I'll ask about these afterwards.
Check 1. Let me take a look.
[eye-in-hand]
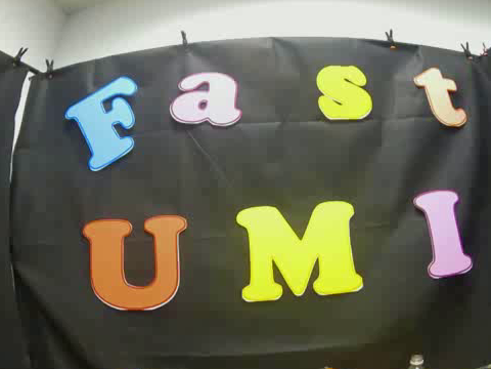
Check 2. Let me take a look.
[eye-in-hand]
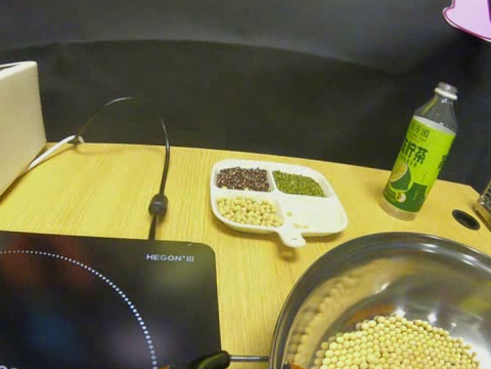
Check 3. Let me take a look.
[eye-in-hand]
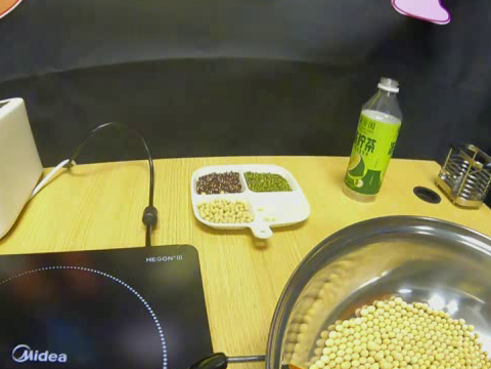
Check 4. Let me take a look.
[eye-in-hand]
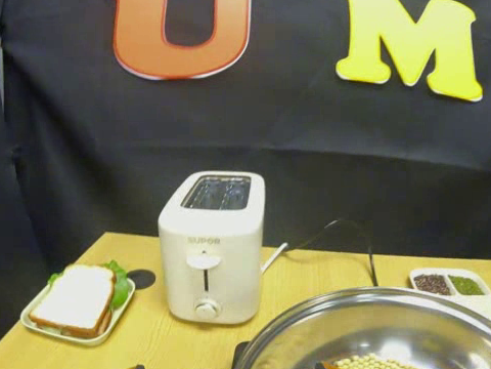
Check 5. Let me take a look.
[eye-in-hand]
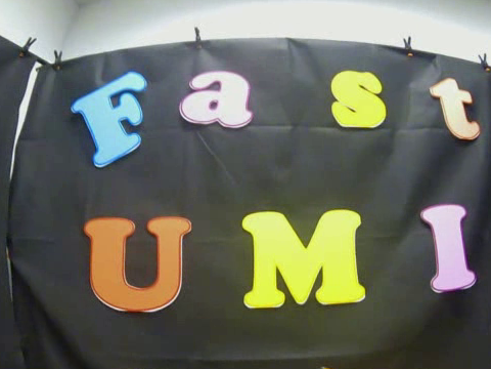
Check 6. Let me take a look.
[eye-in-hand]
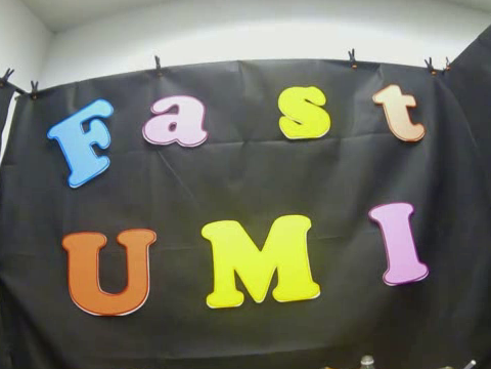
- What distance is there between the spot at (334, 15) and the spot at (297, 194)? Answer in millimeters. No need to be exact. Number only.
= 1550
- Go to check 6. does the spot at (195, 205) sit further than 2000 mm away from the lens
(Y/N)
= N
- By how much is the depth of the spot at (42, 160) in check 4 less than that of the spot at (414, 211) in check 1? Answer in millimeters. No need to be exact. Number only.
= 253
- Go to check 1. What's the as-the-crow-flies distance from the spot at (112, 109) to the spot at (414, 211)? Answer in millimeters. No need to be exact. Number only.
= 1022
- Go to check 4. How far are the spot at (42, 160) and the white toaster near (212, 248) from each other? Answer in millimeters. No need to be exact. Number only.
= 530
